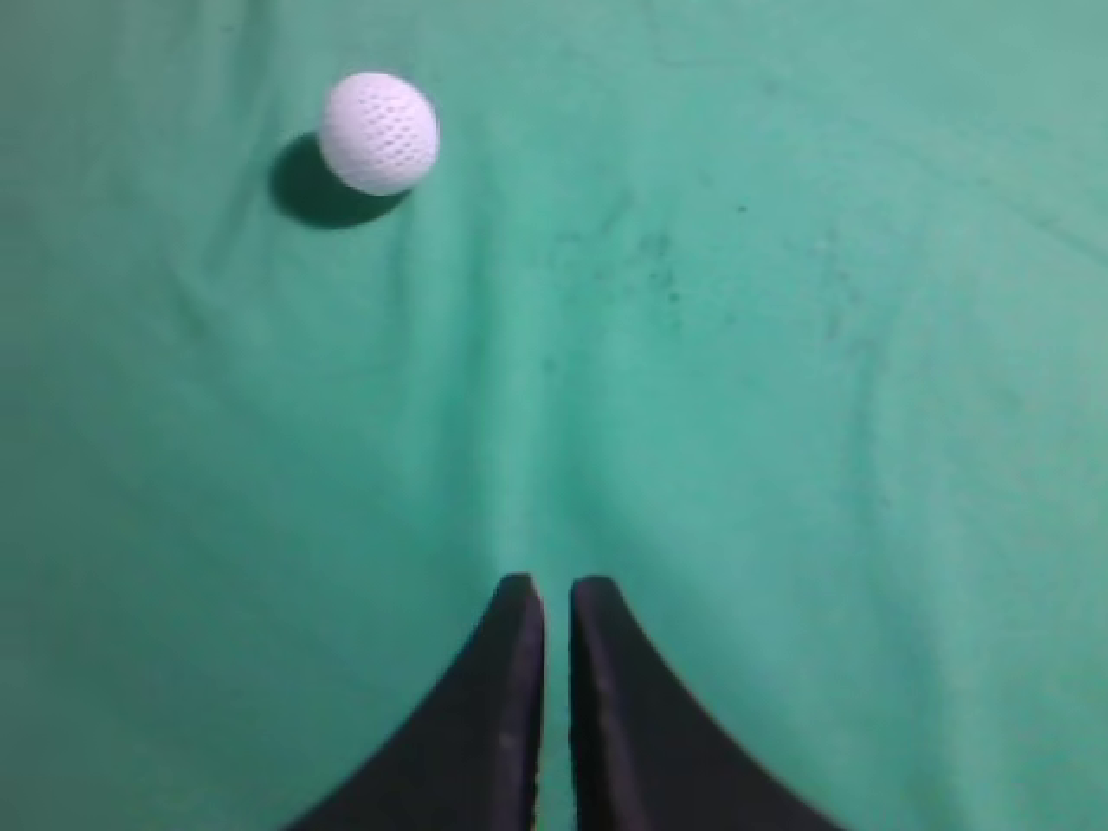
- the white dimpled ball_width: 0.038 m
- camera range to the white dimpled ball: 0.277 m
